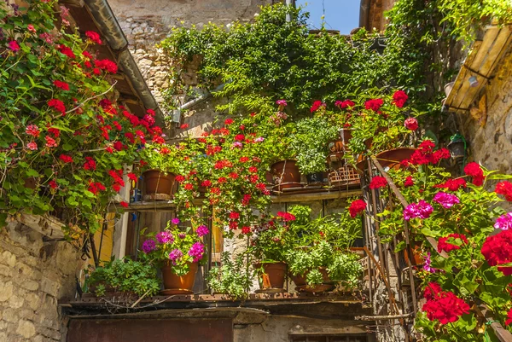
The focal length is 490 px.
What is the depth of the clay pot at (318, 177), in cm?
691.0
